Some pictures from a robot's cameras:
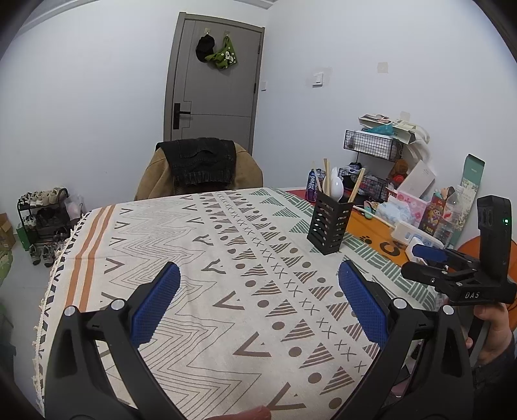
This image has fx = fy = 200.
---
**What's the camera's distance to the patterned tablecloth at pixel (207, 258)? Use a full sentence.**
From the look of it, the patterned tablecloth at pixel (207, 258) is 14.2 inches from the camera.

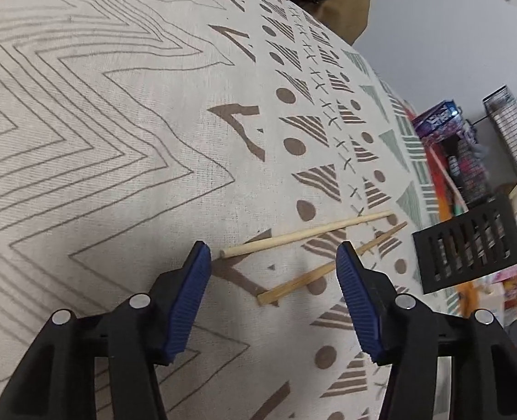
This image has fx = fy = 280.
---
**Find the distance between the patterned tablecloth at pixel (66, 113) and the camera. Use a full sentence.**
The camera sees the patterned tablecloth at pixel (66, 113) at a depth of 3.8 inches.

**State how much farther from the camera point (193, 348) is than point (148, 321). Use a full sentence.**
The camera's distance to point (193, 348) is greater than its distance to point (148, 321) by 1.3 inches.

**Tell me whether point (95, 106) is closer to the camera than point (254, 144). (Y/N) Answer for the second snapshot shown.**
Y

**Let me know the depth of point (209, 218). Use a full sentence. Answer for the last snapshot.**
From the lens, point (209, 218) is about 5.2 inches away.

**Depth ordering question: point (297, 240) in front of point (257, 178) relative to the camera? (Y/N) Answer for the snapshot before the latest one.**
Y

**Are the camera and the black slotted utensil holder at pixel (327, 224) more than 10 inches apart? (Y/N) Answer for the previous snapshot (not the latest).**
Y

